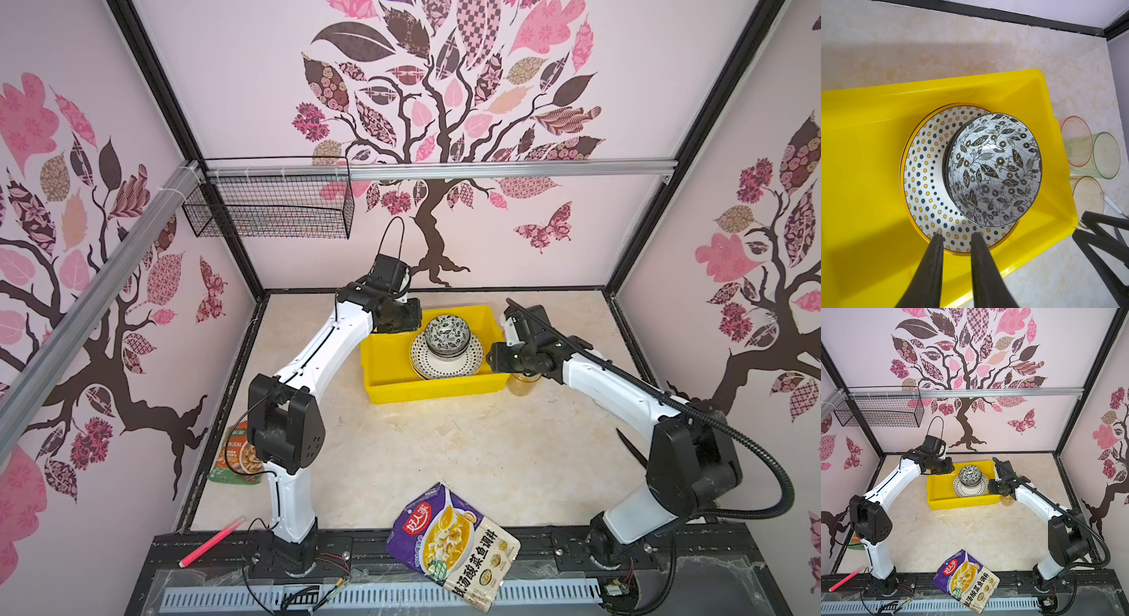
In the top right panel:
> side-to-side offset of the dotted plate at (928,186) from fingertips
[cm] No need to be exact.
4 cm to the left
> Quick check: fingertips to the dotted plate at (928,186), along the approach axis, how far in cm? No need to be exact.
14 cm
